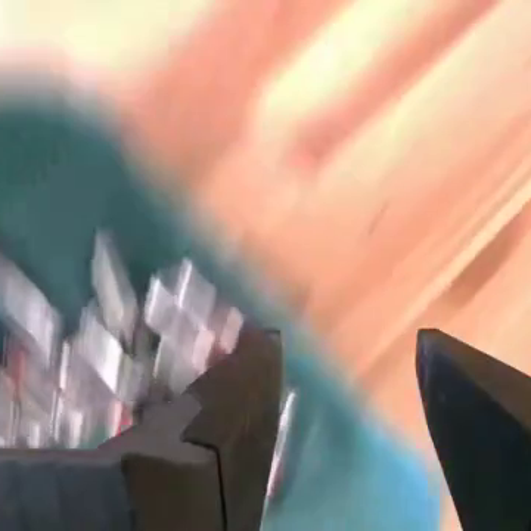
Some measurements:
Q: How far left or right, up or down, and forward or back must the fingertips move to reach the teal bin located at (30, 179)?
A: Left: 122mm, up: 25mm and forward: 91mm.
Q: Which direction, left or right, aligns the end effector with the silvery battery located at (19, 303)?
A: Left.
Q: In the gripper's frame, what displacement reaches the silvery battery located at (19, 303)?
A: Left: 128mm, down: 23mm and forward: 78mm.
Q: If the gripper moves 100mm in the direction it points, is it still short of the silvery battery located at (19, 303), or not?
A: No.
